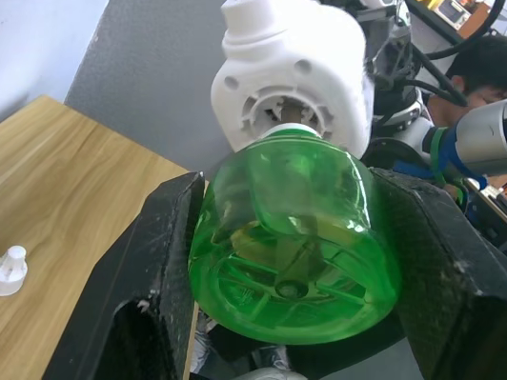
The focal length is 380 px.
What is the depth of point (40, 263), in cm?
34.1
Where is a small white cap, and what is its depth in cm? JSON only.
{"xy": [6, 274], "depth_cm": 29.5}
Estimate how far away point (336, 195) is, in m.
0.076
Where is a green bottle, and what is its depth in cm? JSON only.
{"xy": [292, 268], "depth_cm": 7.5}
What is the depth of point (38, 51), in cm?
48.2
